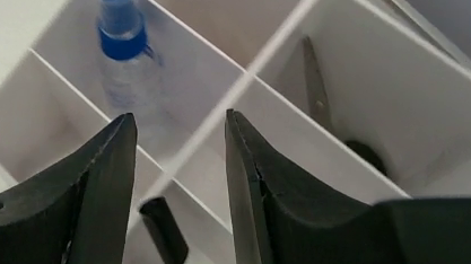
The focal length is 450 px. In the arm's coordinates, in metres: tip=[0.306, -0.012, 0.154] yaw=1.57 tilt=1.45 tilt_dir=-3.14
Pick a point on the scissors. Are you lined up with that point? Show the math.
Scissors: at (320, 108)
Where the gripper would land, going straight down: (181, 168)
Gap right in the image ≈ 0.072 m
Gap up in the image ≈ 0.044 m
Image right, in the arm's axes = (cos(yaw), sin(yaw)) = (cos(1.57), sin(1.57)) = (0.001, 1.000)
Image up, in the arm's axes = (-sin(yaw), cos(yaw)) = (-1.000, 0.001)
Move = gap right · image right + gap up · image up = 0.072 · (0.001, 1.000) + 0.044 · (-1.000, 0.001) = (-0.044, 0.072) m
New position = tip + move = (0.306, -0.012) + (-0.044, 0.072) = (0.262, 0.060) m
Distance to move = √((-0.044)² + 0.072²) = 0.084 m
Lined up (within 0.02 m)? 0.084 ≥ 0.02, so no
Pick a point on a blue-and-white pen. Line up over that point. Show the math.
Blue-and-white pen: at (159, 220)
Where the gripper would land, going straight down: (181, 168)
Gap right in the image ≈ -0.008 m
Gap up in the image ≈ -0.019 m
Image right, in the arm's axes = (cos(yaw), sin(yaw)) = (cos(1.57), sin(1.57)) = (0.001, 1.000)
Image up, in the arm's axes = (-sin(yaw), cos(yaw)) = (-1.000, 0.001)
Move = gap right · image right + gap up · image up = -0.008 · (0.001, 1.000) + (-0.019) · (-1.000, 0.001) = (0.019, -0.008) m
New position = tip + move = (0.306, -0.012) + (0.019, -0.008) = (0.325, -0.020) m
Distance to move = √(0.019² + (-0.008)²) = 0.021 m
Lined up already (within 0.02 m)? 0.021 ≥ 0.02, so no
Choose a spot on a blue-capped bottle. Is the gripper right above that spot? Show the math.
Blue-capped bottle: at (129, 62)
Where the gripper would land, going straight down: (181, 168)
Gap right in the image ≈ -0.025 m
Gap up in the image ≈ 0.053 m
Image right, in the arm's axes = (cos(yaw), sin(yaw)) = (cos(1.57), sin(1.57)) = (0.001, 1.000)
Image up, in the arm's axes = (-sin(yaw), cos(yaw)) = (-1.000, 0.001)
Move = gap right · image right + gap up · image up = -0.025 · (0.001, 1.000) + 0.053 · (-1.000, 0.001) = (-0.053, -0.025) m
New position = tip + move = (0.306, -0.012) + (-0.053, -0.025) = (0.253, -0.037) m
Distance to move = √((-0.053)² + (-0.025)²) = 0.059 m
Lined up (within 0.02 m)? 0.059 ≥ 0.02, so no
